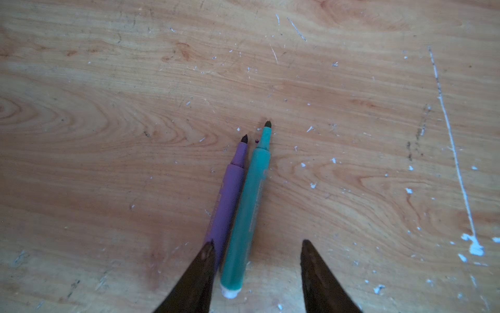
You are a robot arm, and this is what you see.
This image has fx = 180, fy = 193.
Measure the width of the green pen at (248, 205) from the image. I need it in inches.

From the image, the width of the green pen at (248, 205) is estimated at 0.6 inches.

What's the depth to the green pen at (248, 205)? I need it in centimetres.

From the viewpoint of this photo, the green pen at (248, 205) is 13.0 centimetres away.

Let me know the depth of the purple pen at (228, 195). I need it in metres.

From the viewpoint of this photo, the purple pen at (228, 195) is 0.133 metres away.

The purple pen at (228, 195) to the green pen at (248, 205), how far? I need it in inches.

The vector from the purple pen at (228, 195) to the green pen at (248, 205) has a length of 0.6 inches.

